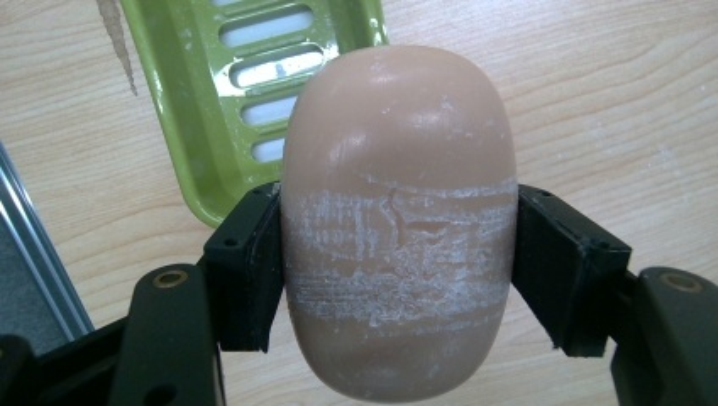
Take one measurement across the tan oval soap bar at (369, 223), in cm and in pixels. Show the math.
Physical size ~ 5.4 cm
Endpoints: (283, 223), (513, 223)
Apparent size = 513 - 283 = 230 px
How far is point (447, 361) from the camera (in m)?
0.083
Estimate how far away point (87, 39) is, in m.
0.170
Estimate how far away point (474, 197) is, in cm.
8.0
